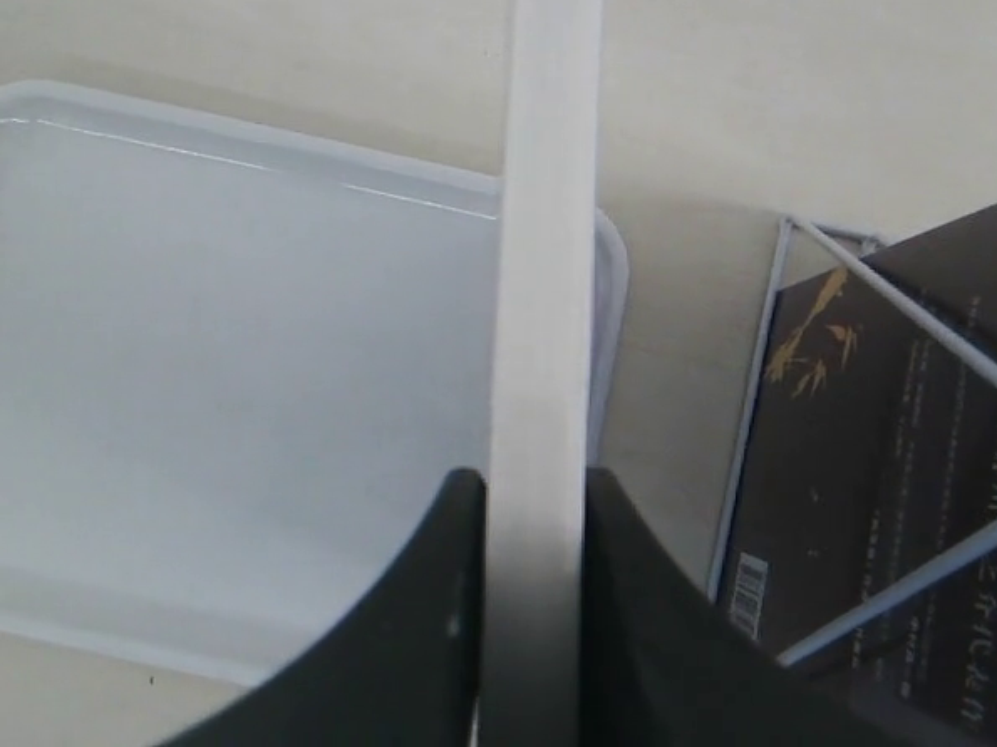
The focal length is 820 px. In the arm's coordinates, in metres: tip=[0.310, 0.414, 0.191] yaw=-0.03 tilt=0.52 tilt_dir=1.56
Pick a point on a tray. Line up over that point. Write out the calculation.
Tray: at (235, 381)
Going straight down, the gripper lands at: (530, 530)
Gap right in the image ≈ -0.109 m
Gap up in the image ≈ 0.035 m
Image right, in the arm's axes = (cos(yaw), sin(yaw)) = (cos(-0.03), sin(-0.03)) = (1.000, -0.030)
Image up, in the arm's axes = (-sin(yaw), cos(yaw)) = (0.030, 1.000)
Move = gap right × image right + gap up × image up = -0.109 × (1.000, -0.030) + 0.035 × (0.030, 1.000) = (-0.108, 0.038) m
Goal = tip + move = (0.310, 0.414) + (-0.108, 0.038) = (0.202, 0.452) m
Distance to move = √((-0.108)² + 0.038²) = 0.114 m
Lined up to begin with (within 0.02 m)? 0.114 ≥ 0.02, so no
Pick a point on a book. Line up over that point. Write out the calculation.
Book: at (547, 245)
Going straight down, the gripper lands at: (530, 530)
Gap right in the image ≈ 0.000 m
Gap up in the image ≈ 0.035 m
Image right, in the arm's axes = (cos(yaw), sin(yaw)) = (cos(-0.03), sin(-0.03)) = (1.000, -0.030)
Image up, in the arm's axes = (-sin(yaw), cos(yaw)) = (0.030, 1.000)
Move = gap right × image right + gap up × image up = 0.000 × (1.000, -0.030) + 0.035 × (0.030, 1.000) = (0.001, 0.035) m
Goal = tip + move = (0.310, 0.414) + (0.001, 0.035) = (0.311, 0.449) m
Distance to move = √(0.001² + 0.035²) = 0.035 m
Lined up to begin with (within 0.02 m)? 0.035 ≥ 0.02, so no
